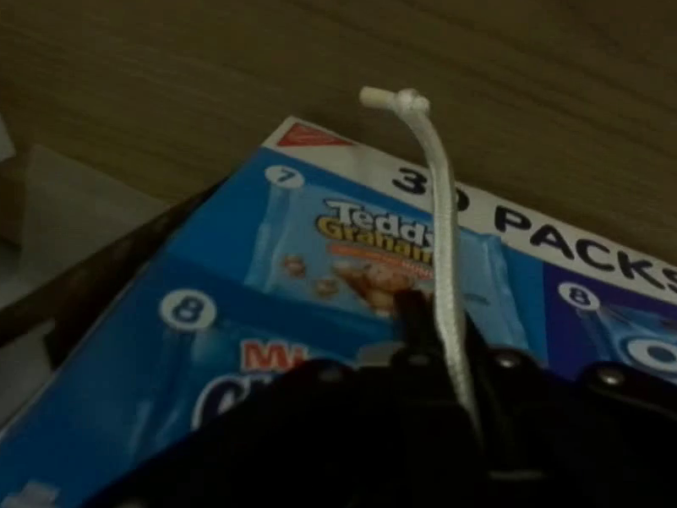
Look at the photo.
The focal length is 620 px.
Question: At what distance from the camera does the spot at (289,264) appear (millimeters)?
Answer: In this image, the depth of the spot at (289,264) is roughly 196 millimeters.

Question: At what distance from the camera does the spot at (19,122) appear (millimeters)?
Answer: In this image, the depth of the spot at (19,122) is roughly 339 millimeters.

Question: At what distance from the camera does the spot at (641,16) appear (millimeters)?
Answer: In this image, the depth of the spot at (641,16) is roughly 241 millimeters.

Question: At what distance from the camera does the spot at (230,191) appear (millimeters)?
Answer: In this image, the depth of the spot at (230,191) is roughly 219 millimeters.

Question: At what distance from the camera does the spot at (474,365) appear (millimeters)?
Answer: In this image, the depth of the spot at (474,365) is roughly 142 millimeters.

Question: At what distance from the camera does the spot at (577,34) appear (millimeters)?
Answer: In this image, the depth of the spot at (577,34) is roughly 249 millimeters.

